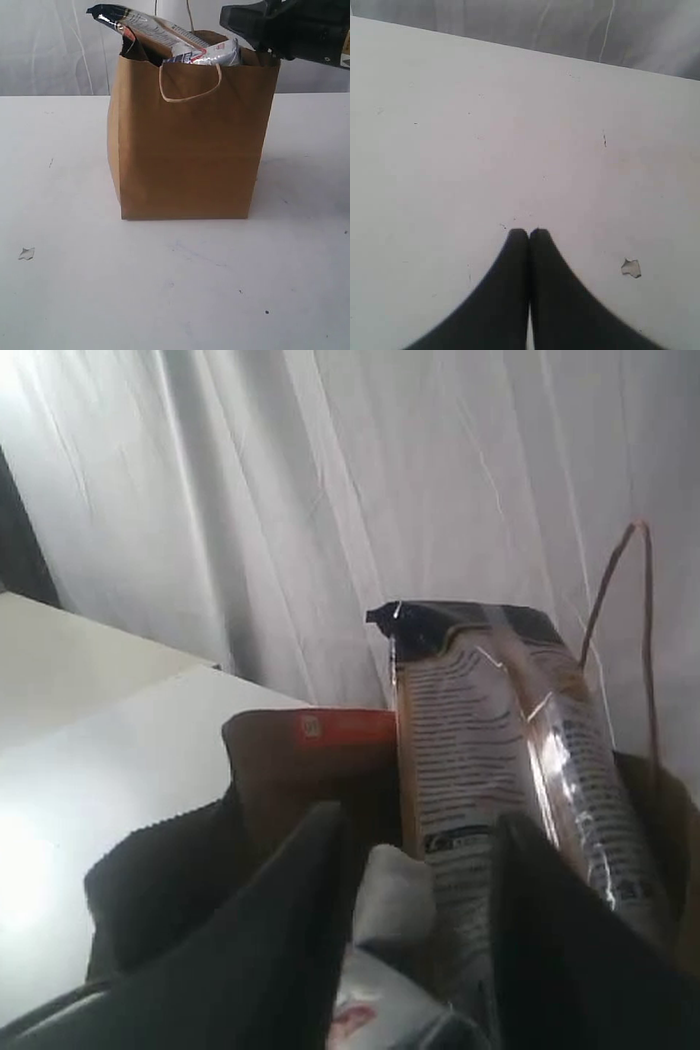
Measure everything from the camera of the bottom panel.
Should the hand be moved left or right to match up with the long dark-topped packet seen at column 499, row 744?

Right

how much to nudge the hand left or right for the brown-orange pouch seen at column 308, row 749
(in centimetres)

3.9 cm to the left

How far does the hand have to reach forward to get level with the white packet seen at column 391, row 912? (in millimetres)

54 mm

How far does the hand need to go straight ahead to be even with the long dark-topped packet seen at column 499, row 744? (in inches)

5.3 in

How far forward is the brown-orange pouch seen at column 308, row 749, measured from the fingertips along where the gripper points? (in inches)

5.1 in

